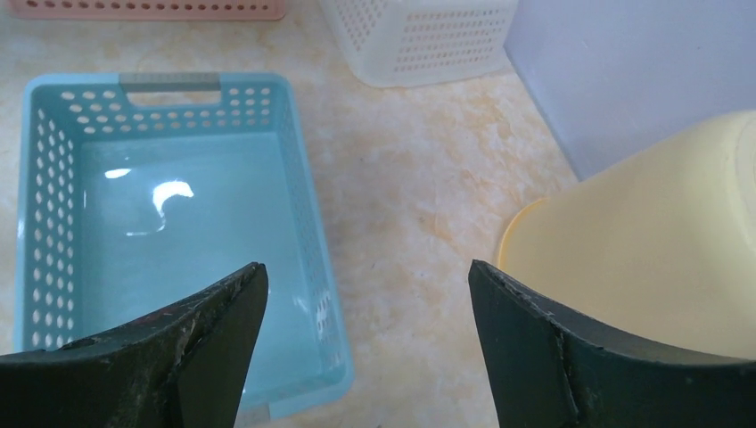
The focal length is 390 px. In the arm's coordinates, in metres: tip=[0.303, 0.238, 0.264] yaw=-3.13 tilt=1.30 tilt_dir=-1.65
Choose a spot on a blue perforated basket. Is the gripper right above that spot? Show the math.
Blue perforated basket: pixel (166, 192)
Where the gripper would land: (290, 338)
Gap right in the image ≈ -0.135 m
Gap up in the image ≈ 0.135 m
Image right, in the arm's axes = (cos(yaw), sin(yaw)) = (cos(-3.13), sin(-3.13)) = (-1.000, -0.012)
Image up, in the arm's axes = (-sin(yaw), cos(yaw)) = (0.012, -1.000)
Move = gap right × image right + gap up × image up = -0.135 × (-1.000, -0.012) + 0.135 × (0.012, -1.000) = (0.137, -0.133) m
Target = tip + move = (0.303, 0.238) + (0.137, -0.133) = (0.440, 0.105) m
Length of the move = √(0.137² + (-0.133)²) = 0.191 m
Lined up (within 0.02 m)? 0.191 ≥ 0.02, so no
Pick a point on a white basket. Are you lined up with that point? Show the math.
White basket: pixel (413, 42)
Where the gripper would land: (290, 338)
Gap right in the image ≈ 0.109 m
Gap up in the image ≈ 0.353 m
Image right, in the arm's axes = (cos(yaw), sin(yaw)) = (cos(-3.13), sin(-3.13)) = (-1.000, -0.012)
Image up, in the arm's axes = (-sin(yaw), cos(yaw)) = (0.012, -1.000)
Move = gap right × image right + gap up × image up = 0.109 × (-1.000, -0.012) + 0.353 × (0.012, -1.000) = (-0.105, -0.354) m
Target = tip + move = (0.303, 0.238) + (-0.105, -0.354) = (0.198, -0.116) m
Length of the move = √((-0.105)² + (-0.354)²) = 0.369 m
Lined up (within 0.02 m)? 0.369 ≥ 0.02, so no
